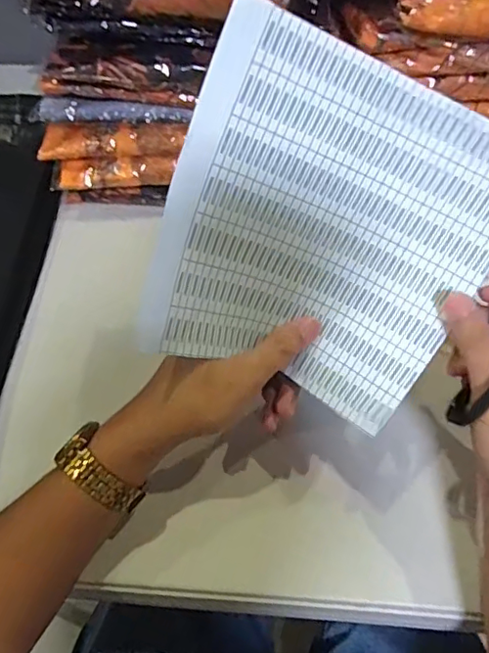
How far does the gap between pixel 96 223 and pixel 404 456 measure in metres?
0.376

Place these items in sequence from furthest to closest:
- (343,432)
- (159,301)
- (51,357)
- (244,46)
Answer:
(51,357) > (343,432) > (159,301) > (244,46)

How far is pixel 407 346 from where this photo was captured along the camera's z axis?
1.134 ft

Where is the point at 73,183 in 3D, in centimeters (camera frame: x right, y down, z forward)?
(-16.8, -14.0, 54.4)

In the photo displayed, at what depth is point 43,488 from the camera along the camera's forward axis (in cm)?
35.7

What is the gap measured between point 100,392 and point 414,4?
390mm

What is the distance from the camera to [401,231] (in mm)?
336

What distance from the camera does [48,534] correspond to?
347mm

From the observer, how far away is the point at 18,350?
19.62 inches

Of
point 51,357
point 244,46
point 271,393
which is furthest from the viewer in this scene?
point 51,357

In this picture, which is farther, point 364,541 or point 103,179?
point 103,179

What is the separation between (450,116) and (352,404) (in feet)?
0.577

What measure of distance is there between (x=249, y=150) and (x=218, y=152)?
18mm

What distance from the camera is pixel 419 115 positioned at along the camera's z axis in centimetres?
30.8

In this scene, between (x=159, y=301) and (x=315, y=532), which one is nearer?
(x=159, y=301)

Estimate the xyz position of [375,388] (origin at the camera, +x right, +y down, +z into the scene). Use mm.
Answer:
(82, 39, 349)

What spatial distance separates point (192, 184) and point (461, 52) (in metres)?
0.266

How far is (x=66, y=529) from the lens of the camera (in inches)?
13.86

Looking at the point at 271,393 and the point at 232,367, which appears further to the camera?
the point at 271,393

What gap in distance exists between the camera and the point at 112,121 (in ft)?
1.708

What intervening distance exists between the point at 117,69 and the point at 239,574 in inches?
15.87

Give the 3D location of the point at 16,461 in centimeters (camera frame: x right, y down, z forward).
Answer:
(-18.5, 11.0, 44.8)

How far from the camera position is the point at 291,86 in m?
0.297
